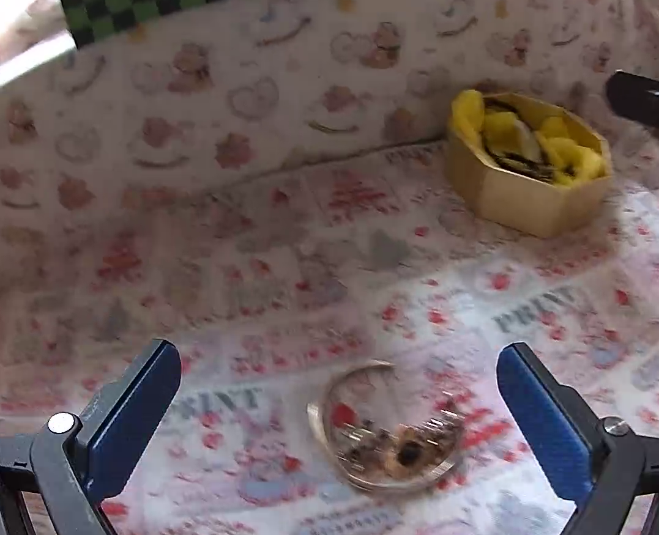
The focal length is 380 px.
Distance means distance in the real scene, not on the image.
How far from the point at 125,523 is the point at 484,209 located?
26.1 centimetres

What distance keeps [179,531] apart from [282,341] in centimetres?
10.6

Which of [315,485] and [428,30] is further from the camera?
[428,30]

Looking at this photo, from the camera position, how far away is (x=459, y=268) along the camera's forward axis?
7.98 inches

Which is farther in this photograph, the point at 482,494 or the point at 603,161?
the point at 603,161

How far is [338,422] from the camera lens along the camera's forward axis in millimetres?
155

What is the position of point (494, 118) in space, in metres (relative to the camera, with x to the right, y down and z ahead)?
(0.124, -0.110, 0.247)

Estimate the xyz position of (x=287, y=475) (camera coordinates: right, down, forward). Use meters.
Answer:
(-0.018, 0.087, 0.139)

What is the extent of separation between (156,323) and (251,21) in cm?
18.8

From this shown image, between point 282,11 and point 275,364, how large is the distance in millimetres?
202

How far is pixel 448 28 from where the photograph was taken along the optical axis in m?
0.224

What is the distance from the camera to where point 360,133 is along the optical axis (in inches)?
10.91

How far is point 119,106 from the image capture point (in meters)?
0.200

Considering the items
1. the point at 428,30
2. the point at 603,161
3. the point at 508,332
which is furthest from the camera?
the point at 428,30

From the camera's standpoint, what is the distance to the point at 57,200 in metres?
0.231

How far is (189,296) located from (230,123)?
0.399 ft

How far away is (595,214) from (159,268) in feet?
0.979

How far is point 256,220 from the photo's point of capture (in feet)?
0.808

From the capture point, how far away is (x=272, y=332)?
0.188 m

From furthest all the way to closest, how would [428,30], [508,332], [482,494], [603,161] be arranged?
[428,30] → [603,161] → [508,332] → [482,494]

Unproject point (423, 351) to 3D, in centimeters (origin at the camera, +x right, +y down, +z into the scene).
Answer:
(4.4, 4.1, 17.3)

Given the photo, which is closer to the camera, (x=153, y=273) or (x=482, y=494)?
(x=482, y=494)

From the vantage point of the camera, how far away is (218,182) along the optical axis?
0.272 m
